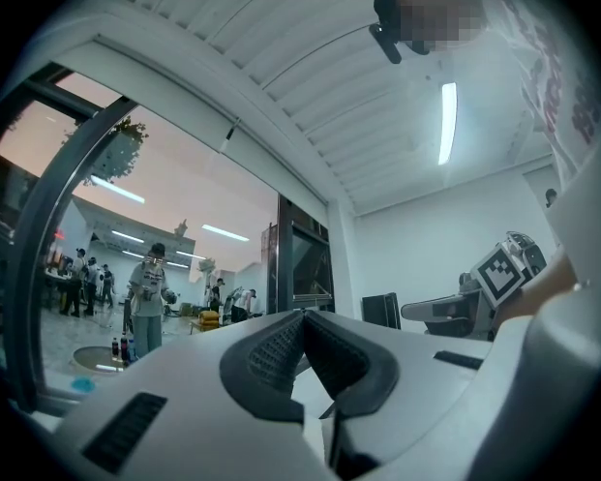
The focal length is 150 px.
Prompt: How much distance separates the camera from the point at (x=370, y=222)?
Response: 295.8 centimetres.

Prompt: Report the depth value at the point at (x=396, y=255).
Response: 248.2 centimetres.

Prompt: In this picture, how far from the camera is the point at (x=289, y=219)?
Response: 157.9 centimetres.

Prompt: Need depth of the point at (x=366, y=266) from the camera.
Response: 273.1 centimetres.

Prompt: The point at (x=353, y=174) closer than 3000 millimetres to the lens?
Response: Yes.

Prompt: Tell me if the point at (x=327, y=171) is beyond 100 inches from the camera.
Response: No.

